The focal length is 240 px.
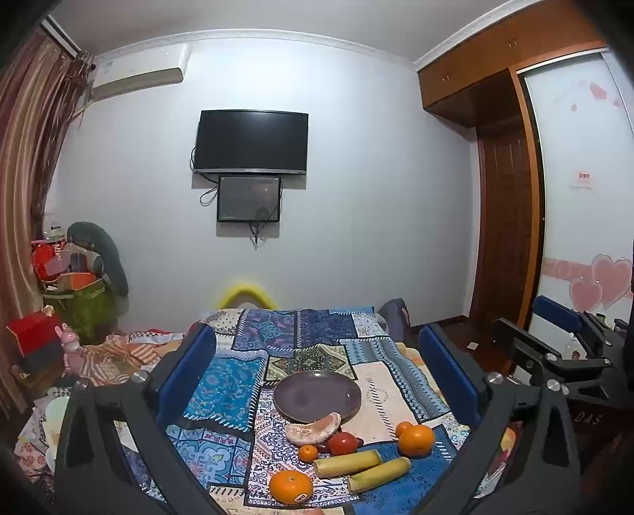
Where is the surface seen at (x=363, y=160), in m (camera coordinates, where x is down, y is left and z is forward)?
(-0.686, -0.330, 1.643)

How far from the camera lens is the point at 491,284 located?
70.91 inches

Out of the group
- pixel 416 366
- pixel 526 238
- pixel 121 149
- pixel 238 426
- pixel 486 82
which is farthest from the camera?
pixel 526 238

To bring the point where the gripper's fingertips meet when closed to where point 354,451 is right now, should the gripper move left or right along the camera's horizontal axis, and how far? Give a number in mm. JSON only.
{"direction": "right", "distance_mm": 61}

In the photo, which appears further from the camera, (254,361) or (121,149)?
(121,149)

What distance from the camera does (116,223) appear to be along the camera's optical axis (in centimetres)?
122.8

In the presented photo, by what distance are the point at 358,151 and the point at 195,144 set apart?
3.701 feet

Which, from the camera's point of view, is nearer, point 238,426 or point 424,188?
point 238,426

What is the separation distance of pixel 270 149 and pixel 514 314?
2266 mm

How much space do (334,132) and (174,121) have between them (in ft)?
3.723

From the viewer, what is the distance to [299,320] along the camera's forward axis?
0.877 metres

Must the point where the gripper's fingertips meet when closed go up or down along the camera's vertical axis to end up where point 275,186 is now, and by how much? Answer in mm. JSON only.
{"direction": "up", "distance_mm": 455}

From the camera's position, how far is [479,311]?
1.927m

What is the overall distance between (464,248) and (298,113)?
186.0cm

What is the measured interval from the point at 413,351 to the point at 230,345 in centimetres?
60.3

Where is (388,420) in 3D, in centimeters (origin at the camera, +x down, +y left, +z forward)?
(34.2, -14.5, 40.5)

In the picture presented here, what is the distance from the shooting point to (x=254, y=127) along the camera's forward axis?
4.441ft

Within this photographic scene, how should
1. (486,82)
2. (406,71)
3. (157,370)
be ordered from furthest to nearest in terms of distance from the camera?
(406,71), (486,82), (157,370)

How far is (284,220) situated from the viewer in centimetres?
155.7

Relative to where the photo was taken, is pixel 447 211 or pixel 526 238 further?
pixel 447 211

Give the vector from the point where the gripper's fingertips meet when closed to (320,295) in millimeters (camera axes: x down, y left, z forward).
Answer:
(248, -16, 1564)

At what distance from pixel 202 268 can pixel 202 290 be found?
14.6 centimetres

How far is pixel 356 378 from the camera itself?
1.848 ft

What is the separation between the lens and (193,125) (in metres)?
1.300

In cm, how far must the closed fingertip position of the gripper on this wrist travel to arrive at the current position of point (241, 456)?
35.7

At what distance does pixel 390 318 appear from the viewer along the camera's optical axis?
163.9cm

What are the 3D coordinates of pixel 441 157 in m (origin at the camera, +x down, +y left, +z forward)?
(-0.870, -1.093, 1.833)
